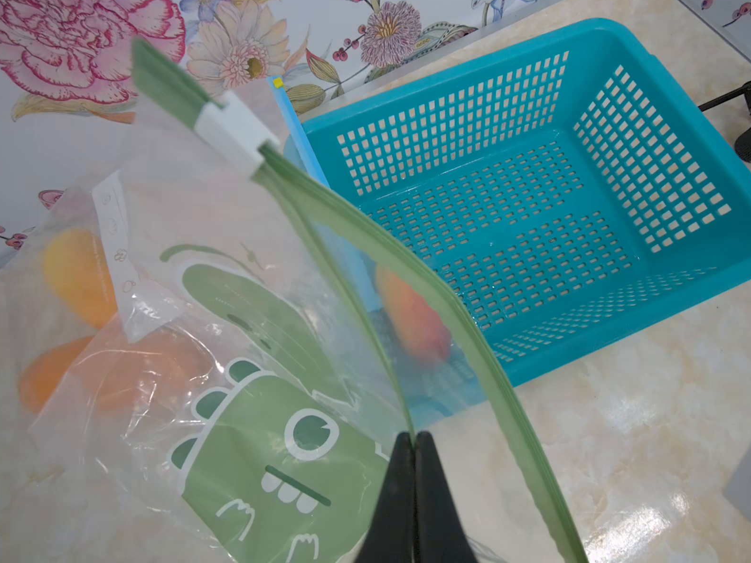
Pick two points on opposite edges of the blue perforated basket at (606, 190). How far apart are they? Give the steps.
Real size ≈ 26.2 cm
Edges: (485, 55), (615, 341)
Size in the image = √((615 - 485)² + (341 - 55)²) = 314 px
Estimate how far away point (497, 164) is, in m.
0.389
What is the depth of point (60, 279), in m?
0.301
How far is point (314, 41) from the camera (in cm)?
37.5
